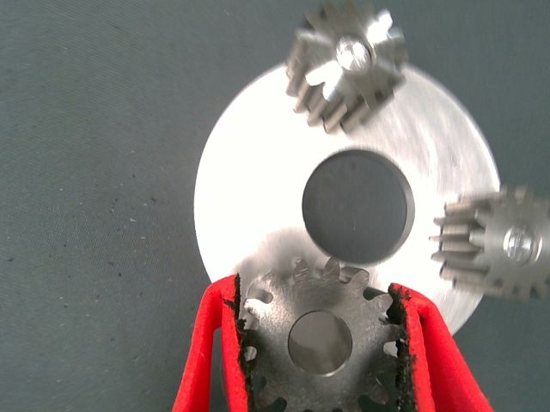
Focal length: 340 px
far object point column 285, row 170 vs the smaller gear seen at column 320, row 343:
point column 285, row 170
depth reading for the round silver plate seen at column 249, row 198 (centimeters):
14.0
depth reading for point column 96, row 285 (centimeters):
13.5
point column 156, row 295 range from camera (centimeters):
13.8
